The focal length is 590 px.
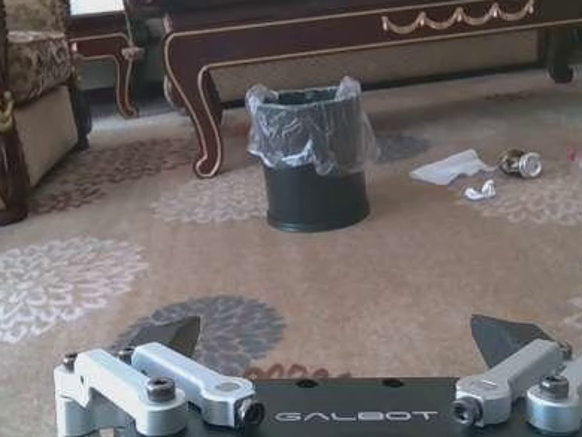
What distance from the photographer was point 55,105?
1.96 metres

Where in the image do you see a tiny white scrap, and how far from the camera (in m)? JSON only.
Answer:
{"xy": [479, 191], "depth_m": 1.324}

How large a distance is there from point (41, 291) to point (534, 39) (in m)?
2.60

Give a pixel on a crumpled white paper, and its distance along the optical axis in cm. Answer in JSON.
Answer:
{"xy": [451, 169], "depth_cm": 146.7}

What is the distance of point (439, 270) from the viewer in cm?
98.3

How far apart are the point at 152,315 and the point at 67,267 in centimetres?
33.3

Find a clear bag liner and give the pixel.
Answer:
[312,123]

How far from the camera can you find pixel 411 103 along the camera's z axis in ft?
8.04

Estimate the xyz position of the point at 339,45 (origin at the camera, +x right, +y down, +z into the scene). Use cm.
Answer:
(13.6, -48.6, 162.9)

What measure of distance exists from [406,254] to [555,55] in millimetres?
1846

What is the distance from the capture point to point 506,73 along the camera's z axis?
2906 millimetres

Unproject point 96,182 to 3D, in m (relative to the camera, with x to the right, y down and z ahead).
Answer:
(-0.591, -0.110, 1.803)

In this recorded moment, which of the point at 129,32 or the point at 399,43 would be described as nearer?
the point at 399,43

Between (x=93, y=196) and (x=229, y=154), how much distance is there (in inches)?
18.66

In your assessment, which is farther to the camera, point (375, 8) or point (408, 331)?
point (375, 8)

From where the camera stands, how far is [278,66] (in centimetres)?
269.6

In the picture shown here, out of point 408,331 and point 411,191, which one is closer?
point 408,331

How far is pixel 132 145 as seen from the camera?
2.29 m

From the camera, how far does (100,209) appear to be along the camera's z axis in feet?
5.03

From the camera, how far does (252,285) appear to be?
3.322 ft
